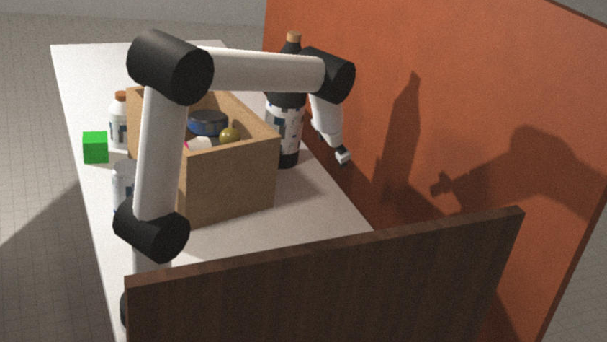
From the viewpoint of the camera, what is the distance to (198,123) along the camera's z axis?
4.043ft

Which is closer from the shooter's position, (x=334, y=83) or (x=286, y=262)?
(x=286, y=262)

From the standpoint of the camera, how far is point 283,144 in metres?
1.37

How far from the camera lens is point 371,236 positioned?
77.8cm

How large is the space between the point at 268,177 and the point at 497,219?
1.665 ft

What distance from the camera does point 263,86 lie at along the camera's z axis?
35.28 inches

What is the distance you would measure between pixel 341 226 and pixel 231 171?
259 mm

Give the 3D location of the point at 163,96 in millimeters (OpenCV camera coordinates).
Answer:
(-178, -95, 774)

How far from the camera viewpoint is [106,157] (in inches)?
52.34

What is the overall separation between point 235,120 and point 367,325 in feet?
1.96

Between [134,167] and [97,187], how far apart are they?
0.613 feet

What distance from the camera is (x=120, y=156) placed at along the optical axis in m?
1.37

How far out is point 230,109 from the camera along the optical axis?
131.4 centimetres

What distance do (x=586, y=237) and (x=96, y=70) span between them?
1343mm

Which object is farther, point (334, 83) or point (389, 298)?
point (334, 83)

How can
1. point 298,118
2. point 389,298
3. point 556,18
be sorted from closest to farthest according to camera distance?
point 389,298 < point 556,18 < point 298,118

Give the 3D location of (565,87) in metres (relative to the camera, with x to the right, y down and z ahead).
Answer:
(0.414, -0.131, 0.963)

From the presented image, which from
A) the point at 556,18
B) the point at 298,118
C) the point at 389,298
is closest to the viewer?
the point at 389,298

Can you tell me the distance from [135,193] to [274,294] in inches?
9.94

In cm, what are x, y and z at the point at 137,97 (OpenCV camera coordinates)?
(-34.0, -15.2, 125.0)

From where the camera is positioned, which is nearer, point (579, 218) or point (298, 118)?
point (579, 218)

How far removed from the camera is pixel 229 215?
3.983ft

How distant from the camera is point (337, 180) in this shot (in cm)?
173.1
